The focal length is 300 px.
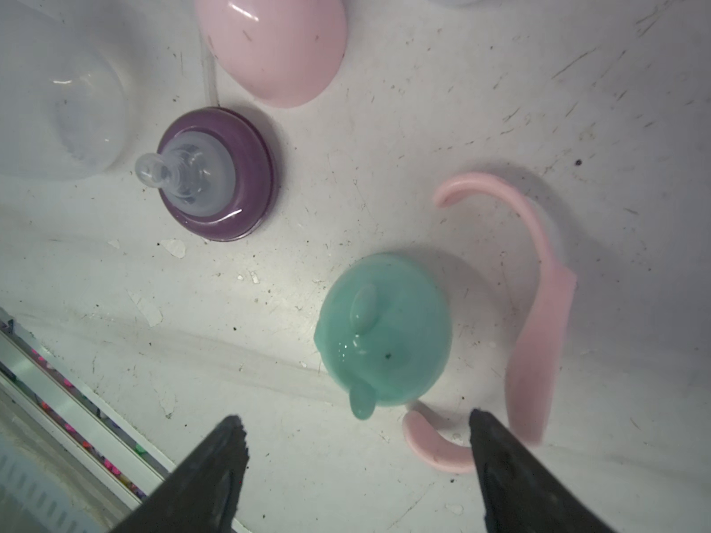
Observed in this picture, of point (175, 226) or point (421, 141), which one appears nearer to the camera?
point (421, 141)

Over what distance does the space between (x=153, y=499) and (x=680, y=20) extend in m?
0.245

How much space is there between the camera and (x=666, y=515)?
158 millimetres

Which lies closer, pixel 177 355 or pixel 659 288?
pixel 659 288

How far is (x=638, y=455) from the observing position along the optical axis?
0.515 feet

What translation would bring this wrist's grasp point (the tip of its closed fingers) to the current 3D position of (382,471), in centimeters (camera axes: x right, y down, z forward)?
(1.6, 6.7, 8.9)

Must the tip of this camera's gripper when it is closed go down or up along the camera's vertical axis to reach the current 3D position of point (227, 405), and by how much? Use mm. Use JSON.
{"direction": "down", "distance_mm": 36}

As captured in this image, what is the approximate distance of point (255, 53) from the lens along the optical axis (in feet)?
0.411

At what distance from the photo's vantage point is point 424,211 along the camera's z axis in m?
0.159

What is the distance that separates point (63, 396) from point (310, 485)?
19.9 centimetres

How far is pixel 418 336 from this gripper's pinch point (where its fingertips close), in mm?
43

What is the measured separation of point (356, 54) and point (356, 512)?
251mm

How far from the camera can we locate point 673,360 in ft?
0.485

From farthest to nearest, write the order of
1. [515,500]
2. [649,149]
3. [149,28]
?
[149,28] → [649,149] → [515,500]

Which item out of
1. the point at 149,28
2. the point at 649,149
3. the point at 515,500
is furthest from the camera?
the point at 149,28

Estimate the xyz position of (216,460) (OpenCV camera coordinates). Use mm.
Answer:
(-37, 47, 79)

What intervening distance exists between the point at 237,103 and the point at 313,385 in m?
0.161

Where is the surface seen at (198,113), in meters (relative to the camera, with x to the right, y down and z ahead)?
(-0.081, -0.074, 0.152)

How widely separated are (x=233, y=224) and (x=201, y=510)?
0.117 m

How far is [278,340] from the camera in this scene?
0.185 meters

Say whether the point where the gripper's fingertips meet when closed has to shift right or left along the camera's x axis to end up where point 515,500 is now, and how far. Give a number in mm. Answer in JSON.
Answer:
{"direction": "right", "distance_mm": 38}

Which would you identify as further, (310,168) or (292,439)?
(292,439)

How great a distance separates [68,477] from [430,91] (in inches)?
14.12

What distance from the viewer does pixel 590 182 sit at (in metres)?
0.143

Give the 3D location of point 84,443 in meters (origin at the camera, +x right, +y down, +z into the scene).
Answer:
(-0.210, 0.128, 0.233)

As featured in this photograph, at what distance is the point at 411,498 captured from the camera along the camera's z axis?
184mm

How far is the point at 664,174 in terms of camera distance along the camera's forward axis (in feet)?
0.452
